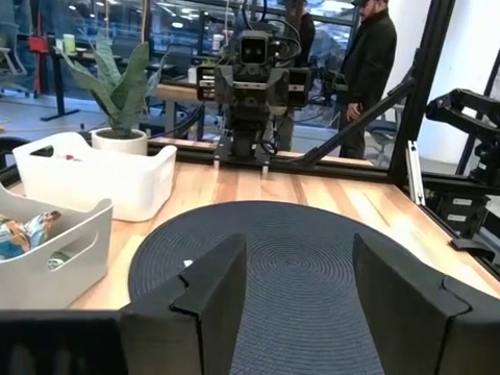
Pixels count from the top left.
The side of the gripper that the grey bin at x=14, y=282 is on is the left.
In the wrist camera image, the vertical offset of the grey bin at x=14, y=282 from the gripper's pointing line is 9.8 cm down.
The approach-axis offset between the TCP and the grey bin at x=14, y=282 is 11.8 cm.
